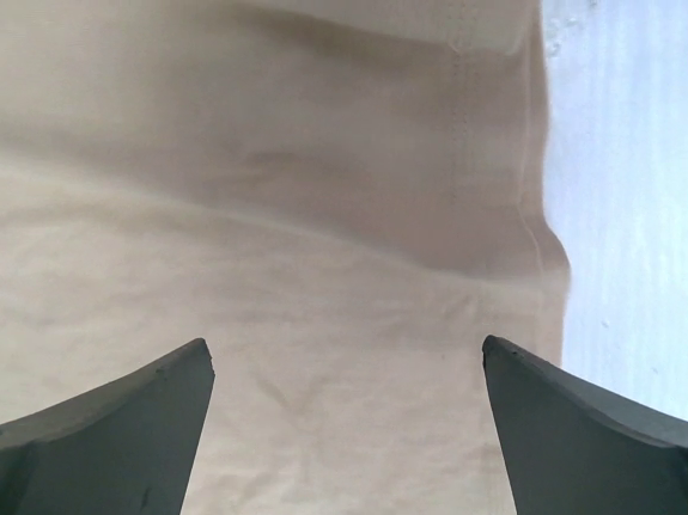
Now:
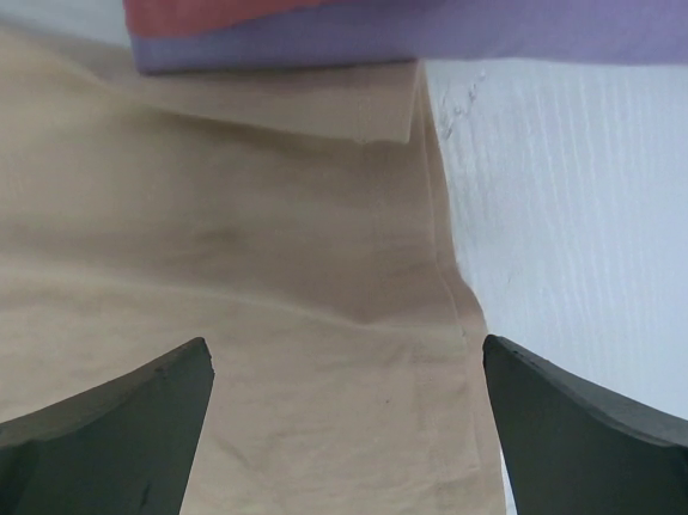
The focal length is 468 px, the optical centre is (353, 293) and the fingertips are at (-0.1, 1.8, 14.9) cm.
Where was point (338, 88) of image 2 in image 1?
out of view
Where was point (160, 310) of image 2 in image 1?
[208, 236]
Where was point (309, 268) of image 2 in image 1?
[374, 201]
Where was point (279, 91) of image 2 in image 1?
out of view
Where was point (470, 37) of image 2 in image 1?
out of view
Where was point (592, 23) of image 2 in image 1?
out of view
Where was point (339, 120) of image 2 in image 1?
[434, 16]
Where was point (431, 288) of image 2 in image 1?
[510, 235]
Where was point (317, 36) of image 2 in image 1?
out of view
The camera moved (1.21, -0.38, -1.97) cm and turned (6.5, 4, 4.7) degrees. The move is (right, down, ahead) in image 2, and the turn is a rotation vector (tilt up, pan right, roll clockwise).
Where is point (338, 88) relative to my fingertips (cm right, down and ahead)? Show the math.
Match in image 1: out of view, so can't triangulate
Estimated depth ~ 15.2 cm
Right of the camera = (x - centre x) * depth / focal length = (338 - 353) * 15.2 / 468 = -0.5 cm
Down from the camera = (y - centre y) * depth / focal length = (88 - 293) * 15.2 / 468 = -6.7 cm
From the fingertips = (right, down, depth) - fingertips = (-0.5, -6.7, 15.2) - (-0.1, 1.8, 14.9) = (-0.4, -8.5, 0.3) cm
Between the fingers? no
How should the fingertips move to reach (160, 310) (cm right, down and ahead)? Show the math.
Match in image 1: (208, 236)
Lens distortion: small
With the camera's turn undone = (208, 236) rotated by (-6.5, -4, -4.7) degrees = (170, 302)
Shift in x = 170 - 160 = 10 px
Pixels from centre = 170 - 353 = -183 px
Depth = (focal length * move right - pixels from centre * move ahead) / shift = (468 * 1.21 - (-183) * (-1.97)) / 10 = (566.28 - 360.51) / 10 = 205.77 / 10 = 20.6 cm
Right of the camera = (x - centre x) * depth / focal length = (160 - 353) * 20.6 / 468 = -8.5 cm
Down from the camera = (y - centre y) * depth / focal length = (310 - 293) * 20.6 / 468 = 0.7 cm
From the fingertips = (right, down, depth) - fingertips = (-8.5, 0.7, 20.6) - (-0.1, 1.8, 14.9) = (-8.4, -1.1, 5.7) cm
Between the fingers? no
